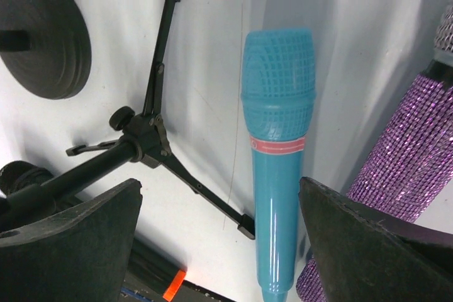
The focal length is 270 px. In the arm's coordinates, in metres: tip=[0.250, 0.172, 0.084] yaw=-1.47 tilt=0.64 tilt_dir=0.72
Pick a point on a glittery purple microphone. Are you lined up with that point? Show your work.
Glittery purple microphone: pixel (432, 138)
Where the gripper would land if it went straight down: (257, 142)
Gap right in the picture ≈ 0.099 m
Gap up in the picture ≈ 0.028 m
Picture right, in the arm's axes = (cos(yaw), sin(yaw)) = (cos(-1.47), sin(-1.47)) = (0.101, -0.995)
Picture up, in the arm's axes = (-sin(yaw), cos(yaw)) = (0.995, 0.101)
Move = gap right × picture right + gap up × picture up = 0.099 × (0.101, -0.995) + 0.028 × (0.995, 0.101) = (0.038, -0.096) m
New position = tip + move = (0.250, 0.172) + (0.038, -0.096) = (0.288, 0.076) m
Length of the move = √(0.038² + (-0.096)²) = 0.103 m
Lined up (within 0.02 m)? 0.103 ≥ 0.02, so no
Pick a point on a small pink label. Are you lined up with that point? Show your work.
Small pink label: pixel (276, 148)
Where the gripper would land if it went straight down: (257, 142)
Gap right in the picture ≈ 0.022 m
Gap up in the picture ≈ 0.012 m, after correcting for the viewing angle (in raw pixels, the point is below the landing spot)
Picture right, in the arm's axes = (cos(yaw), sin(yaw)) = (cos(-1.47), sin(-1.47)) = (0.101, -0.995)
Picture up, in the arm's axes = (-sin(yaw), cos(yaw)) = (0.995, 0.101)
Move = gap right × picture right + gap up × picture up = 0.022 × (0.101, -0.995) + 0.012 × (0.995, 0.101) = (0.014, -0.021) m
New position = tip + move = (0.250, 0.172) + (0.014, -0.021) = (0.264, 0.151) m
Length of the move = √(0.014² + (-0.021)²) = 0.025 m
Lined up (within 0.02 m)? 0.025 ≥ 0.02, so no
